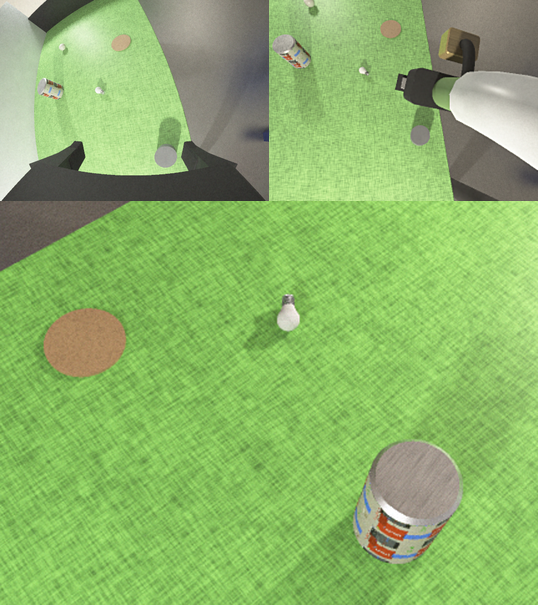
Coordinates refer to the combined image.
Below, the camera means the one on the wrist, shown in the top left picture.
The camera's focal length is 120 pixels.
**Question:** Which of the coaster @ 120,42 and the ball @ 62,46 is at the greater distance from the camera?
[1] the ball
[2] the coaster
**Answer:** 1

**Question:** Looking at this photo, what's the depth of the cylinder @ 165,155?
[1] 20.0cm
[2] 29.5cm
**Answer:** 2

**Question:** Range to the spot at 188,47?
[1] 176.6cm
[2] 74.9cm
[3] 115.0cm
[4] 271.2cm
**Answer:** 3

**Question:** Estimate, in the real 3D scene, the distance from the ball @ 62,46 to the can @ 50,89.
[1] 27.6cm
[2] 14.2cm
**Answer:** 1

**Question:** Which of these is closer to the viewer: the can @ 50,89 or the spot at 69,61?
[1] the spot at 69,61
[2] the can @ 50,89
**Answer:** 2

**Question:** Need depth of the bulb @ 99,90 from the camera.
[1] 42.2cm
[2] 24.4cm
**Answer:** 1

